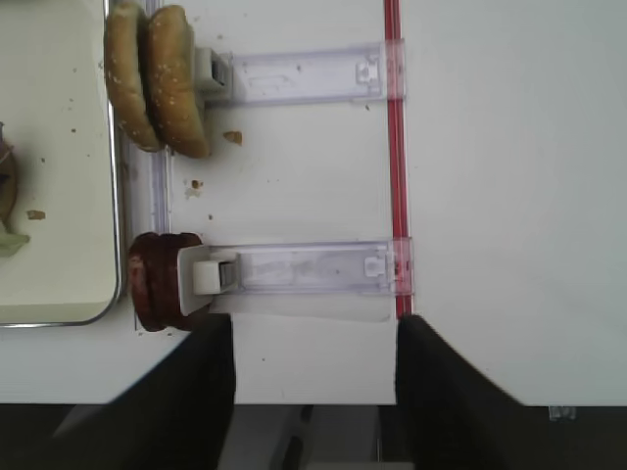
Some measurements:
### Can the camera see the meat patties right now?
Yes.

